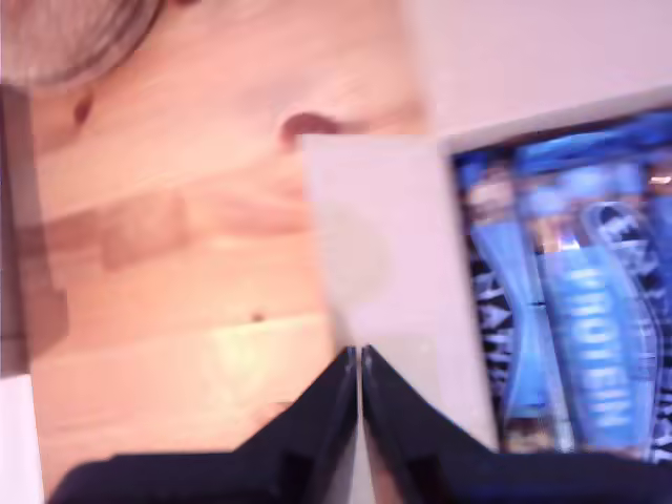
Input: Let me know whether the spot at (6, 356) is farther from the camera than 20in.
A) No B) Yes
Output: A)
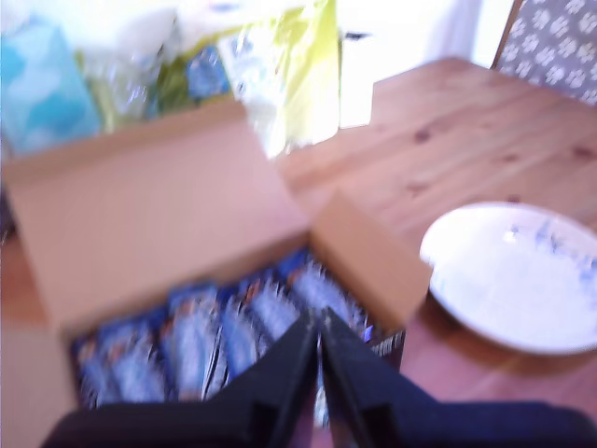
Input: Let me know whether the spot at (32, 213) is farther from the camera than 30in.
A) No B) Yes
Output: A)
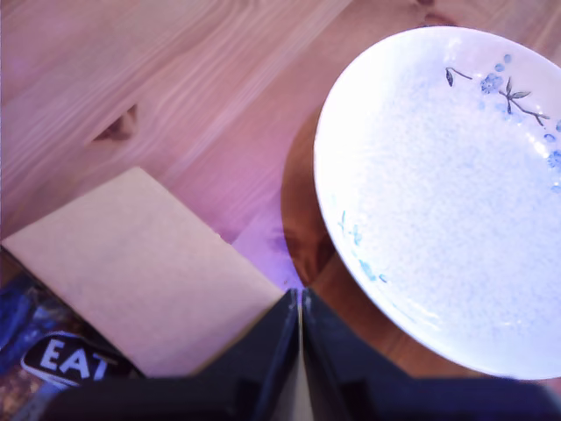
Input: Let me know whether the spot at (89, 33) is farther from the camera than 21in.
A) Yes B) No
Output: B)
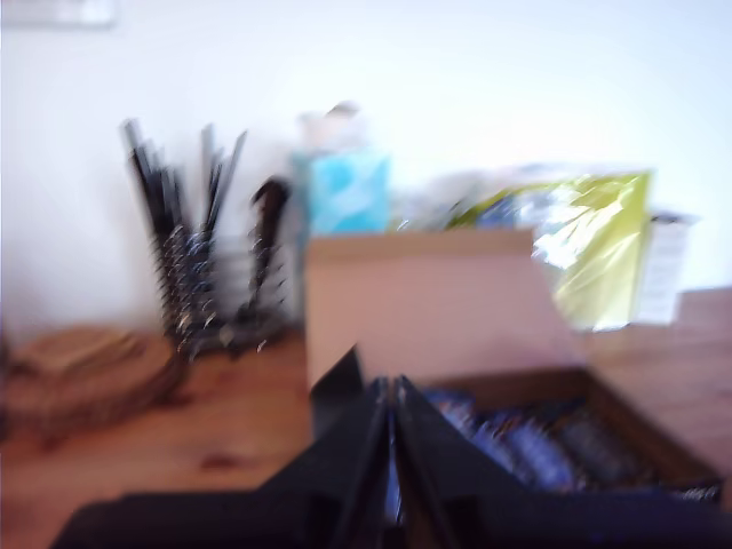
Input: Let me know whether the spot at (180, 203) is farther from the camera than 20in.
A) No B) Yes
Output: B)
